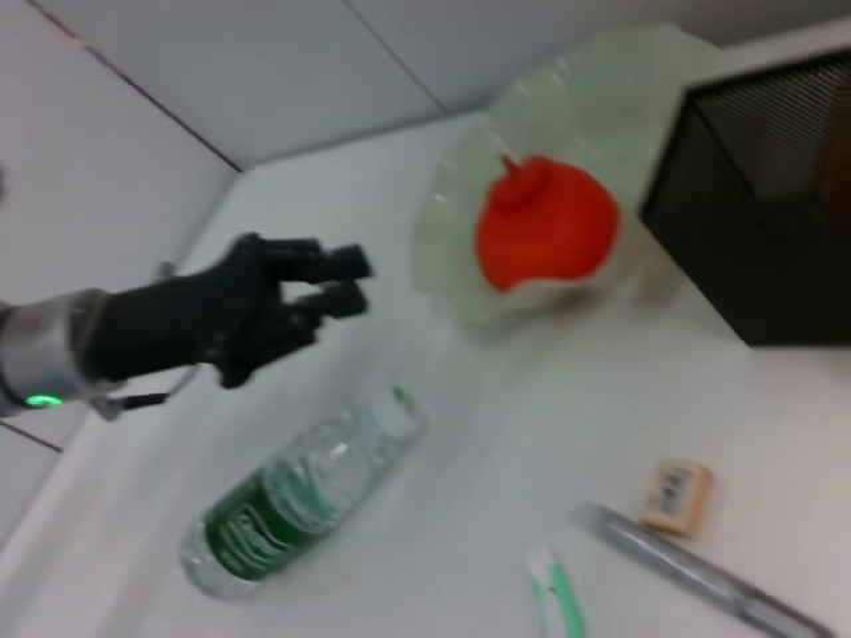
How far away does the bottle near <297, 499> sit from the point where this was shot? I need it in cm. Around 48.4 cm.
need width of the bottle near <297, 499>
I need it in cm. It measures about 5.7 cm.
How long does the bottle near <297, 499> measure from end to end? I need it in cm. 18.0 cm.
